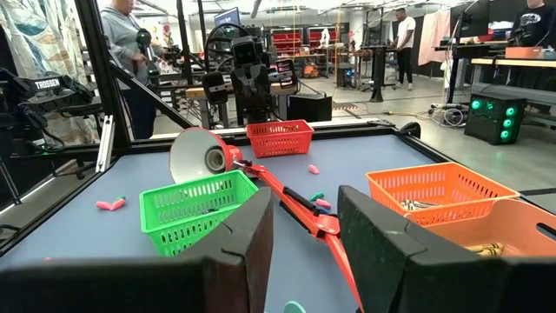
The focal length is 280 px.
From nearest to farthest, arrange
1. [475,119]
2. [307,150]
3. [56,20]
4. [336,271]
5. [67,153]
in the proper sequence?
[336,271] < [307,150] < [67,153] < [56,20] < [475,119]

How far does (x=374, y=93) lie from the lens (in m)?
4.432

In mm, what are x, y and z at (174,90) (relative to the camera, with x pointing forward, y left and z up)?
(2136, 779, 509)

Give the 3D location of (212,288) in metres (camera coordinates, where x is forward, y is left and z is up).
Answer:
(0.039, 0.009, -0.018)

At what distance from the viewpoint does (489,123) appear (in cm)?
320.1

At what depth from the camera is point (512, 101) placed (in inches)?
119.05

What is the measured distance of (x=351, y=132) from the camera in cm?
77.3

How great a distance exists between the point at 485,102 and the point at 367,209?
4.022 metres

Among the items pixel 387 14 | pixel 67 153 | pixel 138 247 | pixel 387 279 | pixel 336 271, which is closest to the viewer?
pixel 387 279

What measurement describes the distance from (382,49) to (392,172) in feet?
14.572

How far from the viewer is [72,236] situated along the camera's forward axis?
1.333ft

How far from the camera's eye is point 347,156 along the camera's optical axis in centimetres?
63.8

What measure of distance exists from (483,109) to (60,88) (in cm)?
393.2

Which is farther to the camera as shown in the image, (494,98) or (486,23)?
(486,23)

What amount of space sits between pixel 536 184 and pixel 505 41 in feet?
6.332

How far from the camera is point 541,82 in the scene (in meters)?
3.110

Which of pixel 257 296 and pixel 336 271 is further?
pixel 336 271

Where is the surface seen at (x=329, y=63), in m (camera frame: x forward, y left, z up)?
(4.570, -0.853, 1.539)

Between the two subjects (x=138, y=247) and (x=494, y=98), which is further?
(x=494, y=98)

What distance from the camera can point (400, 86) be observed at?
5.147 m

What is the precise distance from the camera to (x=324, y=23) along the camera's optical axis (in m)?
4.365

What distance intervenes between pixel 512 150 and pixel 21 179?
15.607 ft

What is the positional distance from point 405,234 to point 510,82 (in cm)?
449.6
